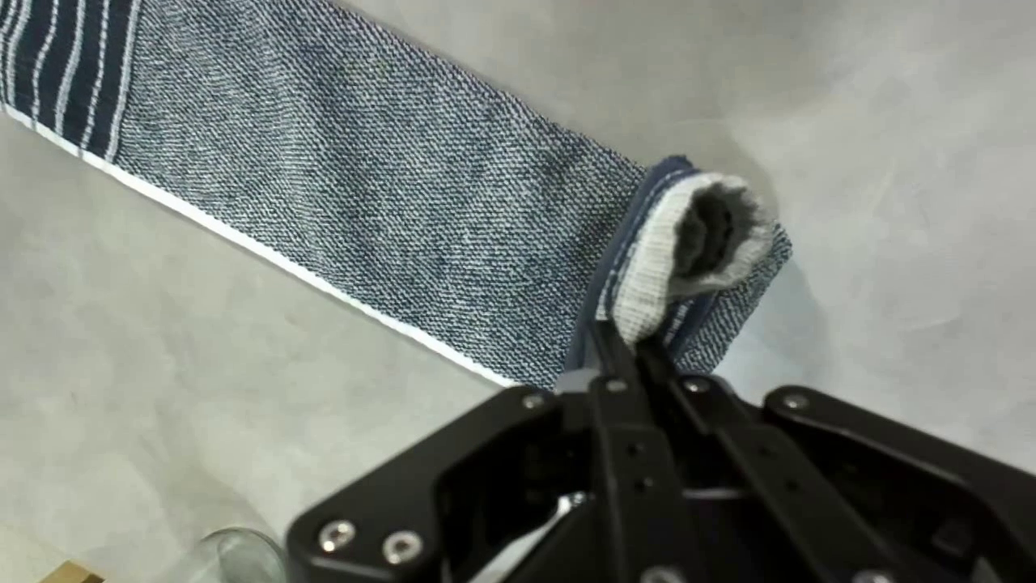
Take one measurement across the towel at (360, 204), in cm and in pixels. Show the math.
True size ≈ 16.0 cm
Opposite edges: (324, 290), (427, 52)
Size in pixels = √((427 − 324)² + (290 − 52)²) = 259 px
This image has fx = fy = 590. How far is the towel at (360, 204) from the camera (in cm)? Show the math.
Distance from the camera = focal length × true size ÷ size in pixels = 590 × 16.0 ÷ 259 = 36.4 cm
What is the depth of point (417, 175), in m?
0.349
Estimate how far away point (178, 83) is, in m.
0.372
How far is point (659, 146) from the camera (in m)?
0.315
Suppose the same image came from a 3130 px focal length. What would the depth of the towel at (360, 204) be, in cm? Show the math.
Distance from the camera = focal length × true size ÷ size in pixels = 3130 × 16.0 ÷ 259 = 193.4 cm
